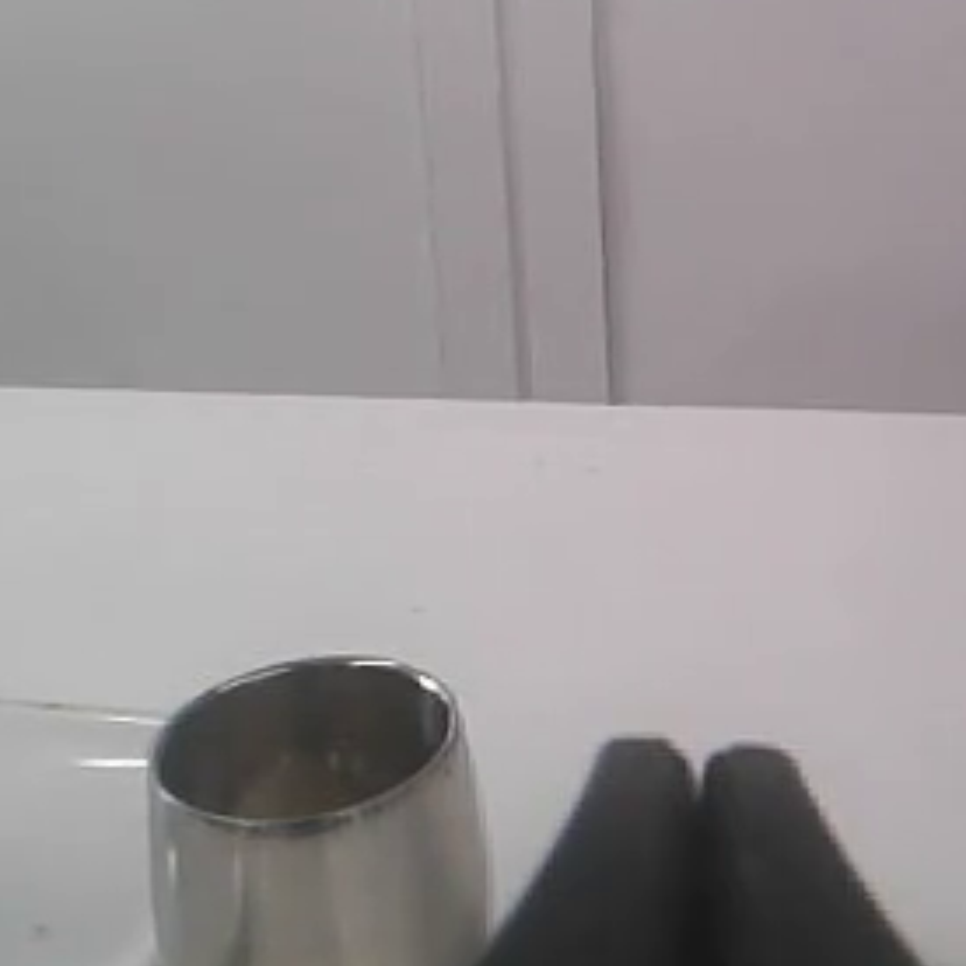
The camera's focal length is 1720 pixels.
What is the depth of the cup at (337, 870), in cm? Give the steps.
Physical size ≈ 7.2 cm
Edges: (153, 896), (486, 849)
Size in the image = √((486 − 153)² + (896 − 849)²) = 336 px
Distance from the camera = focal length × physical size / size in the image = 1720 × 7.2 / 336 = 36.9 cm
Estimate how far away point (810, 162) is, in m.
1.051
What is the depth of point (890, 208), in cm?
105.4
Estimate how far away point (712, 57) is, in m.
1.037
